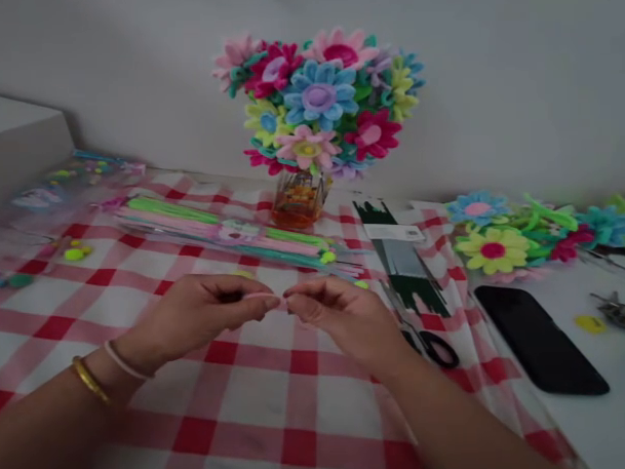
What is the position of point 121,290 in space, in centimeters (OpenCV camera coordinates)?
(-22.1, 8.6, 35.7)

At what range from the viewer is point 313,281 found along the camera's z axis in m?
0.286

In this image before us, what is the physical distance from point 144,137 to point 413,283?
56.7 cm

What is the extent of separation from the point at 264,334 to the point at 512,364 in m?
0.287

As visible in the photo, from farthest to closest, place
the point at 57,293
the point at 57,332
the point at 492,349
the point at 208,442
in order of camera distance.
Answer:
1. the point at 492,349
2. the point at 57,293
3. the point at 57,332
4. the point at 208,442

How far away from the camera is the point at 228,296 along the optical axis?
278 mm

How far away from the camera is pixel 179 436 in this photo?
0.835 ft

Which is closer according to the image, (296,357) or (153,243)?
(296,357)

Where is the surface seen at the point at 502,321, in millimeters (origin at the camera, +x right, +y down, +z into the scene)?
(248, 151, 447)

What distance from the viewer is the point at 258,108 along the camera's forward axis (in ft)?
1.253

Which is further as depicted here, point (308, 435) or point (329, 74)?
point (329, 74)

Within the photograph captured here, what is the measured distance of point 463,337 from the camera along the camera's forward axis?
1.314 ft

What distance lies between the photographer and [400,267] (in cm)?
51.0

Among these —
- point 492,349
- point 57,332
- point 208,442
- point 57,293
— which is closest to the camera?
point 208,442

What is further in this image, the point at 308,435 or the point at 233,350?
the point at 233,350

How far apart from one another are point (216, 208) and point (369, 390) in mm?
408

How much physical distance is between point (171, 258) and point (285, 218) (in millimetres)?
193

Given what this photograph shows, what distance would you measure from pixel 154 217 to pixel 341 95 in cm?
32.5

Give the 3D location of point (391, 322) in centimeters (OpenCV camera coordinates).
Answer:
(6.3, 9.4, 27.0)

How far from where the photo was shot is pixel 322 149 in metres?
0.386

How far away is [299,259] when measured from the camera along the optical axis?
17.72 inches

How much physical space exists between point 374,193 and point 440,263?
0.281 metres

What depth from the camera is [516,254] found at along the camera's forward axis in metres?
0.457
